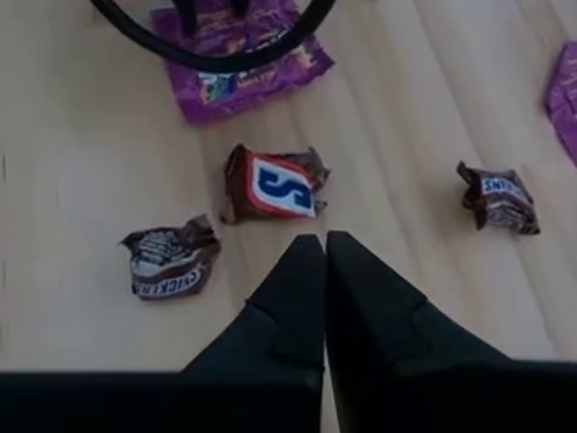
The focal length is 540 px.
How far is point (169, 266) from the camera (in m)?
0.214
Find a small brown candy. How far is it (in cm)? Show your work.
Position in the image: (173, 251)
Edge pixels: (131, 271), (219, 249)
Size in the image = √((219 - 131)² + (271 - 249)²) = 91 px
Actual size ≈ 3.7 cm
Depth = focal length × actual size / size in the image = 540 × 3.7 / 91 = 22.0 cm
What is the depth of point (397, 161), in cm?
27.7
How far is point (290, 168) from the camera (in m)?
0.243
